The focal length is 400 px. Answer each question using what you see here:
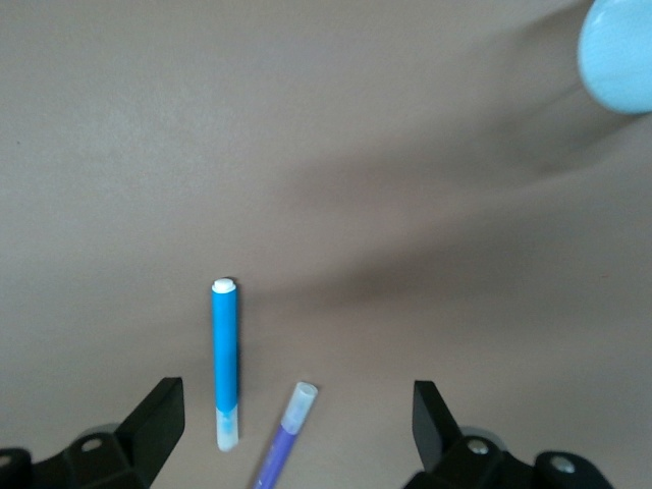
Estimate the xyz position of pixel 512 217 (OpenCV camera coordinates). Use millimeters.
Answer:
(121, -19, 258)

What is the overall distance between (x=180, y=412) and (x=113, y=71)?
20.2 cm

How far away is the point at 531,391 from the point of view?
29.3 cm

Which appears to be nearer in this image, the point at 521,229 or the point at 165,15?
the point at 165,15

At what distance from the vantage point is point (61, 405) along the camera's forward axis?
296mm

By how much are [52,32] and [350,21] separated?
0.574 ft

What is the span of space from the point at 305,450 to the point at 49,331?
0.21m

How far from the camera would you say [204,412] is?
11.73 inches

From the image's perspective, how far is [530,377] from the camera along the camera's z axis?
0.29 m

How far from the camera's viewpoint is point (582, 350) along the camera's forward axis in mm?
284

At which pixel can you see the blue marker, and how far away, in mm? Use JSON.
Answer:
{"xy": [225, 362], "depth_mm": 276}

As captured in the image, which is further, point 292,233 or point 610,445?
point 610,445

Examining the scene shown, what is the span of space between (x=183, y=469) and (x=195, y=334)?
0.396 ft

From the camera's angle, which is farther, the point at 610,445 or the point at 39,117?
the point at 610,445

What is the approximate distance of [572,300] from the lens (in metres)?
0.27

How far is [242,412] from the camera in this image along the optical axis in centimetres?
29.8

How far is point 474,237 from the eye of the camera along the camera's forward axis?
0.859 feet

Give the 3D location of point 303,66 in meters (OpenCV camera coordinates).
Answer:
(-0.015, -0.107, 0.234)
